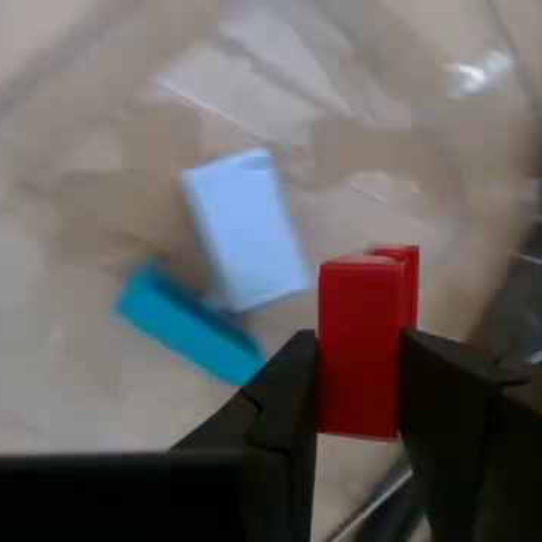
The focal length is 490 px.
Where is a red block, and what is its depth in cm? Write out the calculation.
Location: (363, 300)
Opposite edges: (358, 435), (364, 256)
Size in pixels = √((364 - 358)² + (435 - 256)²) = 179 px
Actual size ≈ 3.5 cm
Depth = focal length × actual size / size in pixels = 490 × 3.5 / 179 = 9.6 cm
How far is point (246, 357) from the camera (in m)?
0.195
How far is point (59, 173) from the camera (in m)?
0.193
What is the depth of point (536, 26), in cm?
23.7
